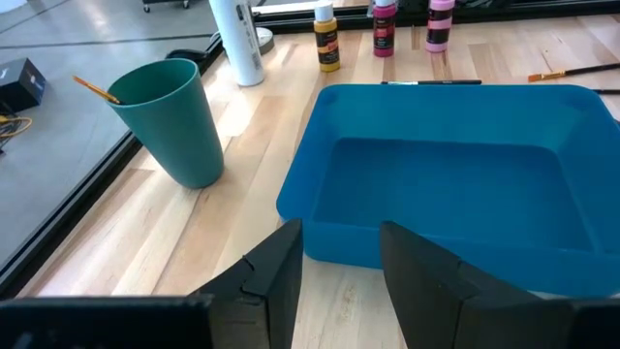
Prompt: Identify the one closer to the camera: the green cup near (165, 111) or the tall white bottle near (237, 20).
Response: the green cup

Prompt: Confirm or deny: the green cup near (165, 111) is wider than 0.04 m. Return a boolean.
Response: true

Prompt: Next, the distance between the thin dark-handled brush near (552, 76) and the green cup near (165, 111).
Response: about 47.5 cm

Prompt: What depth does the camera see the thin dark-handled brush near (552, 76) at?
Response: about 41.1 cm

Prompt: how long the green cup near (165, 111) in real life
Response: about 12.7 cm

